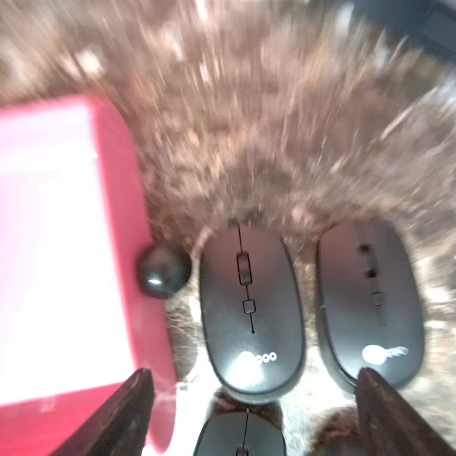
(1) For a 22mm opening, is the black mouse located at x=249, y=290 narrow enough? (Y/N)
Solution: N
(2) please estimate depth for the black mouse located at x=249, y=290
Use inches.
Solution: 5.6
